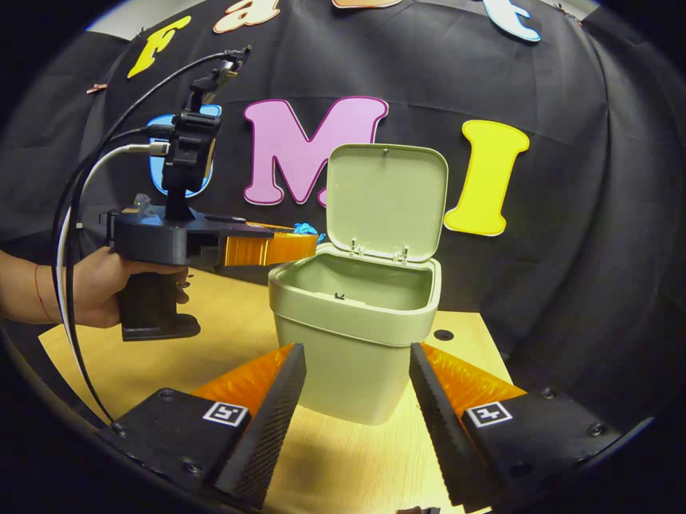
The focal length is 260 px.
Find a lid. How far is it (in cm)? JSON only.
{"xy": [386, 200], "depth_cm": 39.9}
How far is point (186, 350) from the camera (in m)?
0.453
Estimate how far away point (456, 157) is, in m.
0.505
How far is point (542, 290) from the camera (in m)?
0.607
